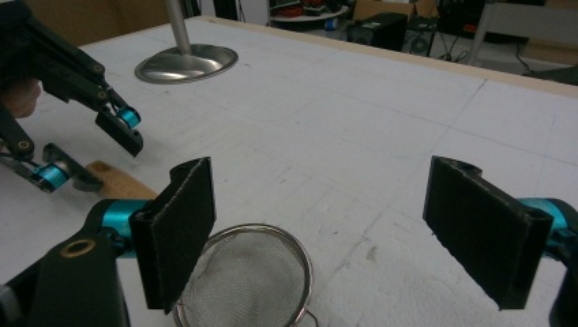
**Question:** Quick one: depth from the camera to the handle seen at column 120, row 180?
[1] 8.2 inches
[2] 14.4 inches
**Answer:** 1

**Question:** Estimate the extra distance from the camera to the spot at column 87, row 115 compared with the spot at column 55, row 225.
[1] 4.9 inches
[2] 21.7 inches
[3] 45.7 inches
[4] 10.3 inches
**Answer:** 1

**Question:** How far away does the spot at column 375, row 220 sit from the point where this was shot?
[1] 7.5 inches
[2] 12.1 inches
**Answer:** 1

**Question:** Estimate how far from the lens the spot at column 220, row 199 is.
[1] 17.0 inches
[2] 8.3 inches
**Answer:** 2

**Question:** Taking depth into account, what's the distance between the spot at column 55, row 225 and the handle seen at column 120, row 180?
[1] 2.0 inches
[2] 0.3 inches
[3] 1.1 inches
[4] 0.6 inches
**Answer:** 1

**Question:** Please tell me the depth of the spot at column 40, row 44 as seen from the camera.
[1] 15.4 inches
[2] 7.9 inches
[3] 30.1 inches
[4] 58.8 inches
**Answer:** 2

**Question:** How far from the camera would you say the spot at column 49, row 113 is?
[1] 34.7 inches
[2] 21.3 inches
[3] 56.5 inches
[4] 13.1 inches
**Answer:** 4

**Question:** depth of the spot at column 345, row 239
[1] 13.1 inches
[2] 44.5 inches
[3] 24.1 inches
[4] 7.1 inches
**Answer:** 4

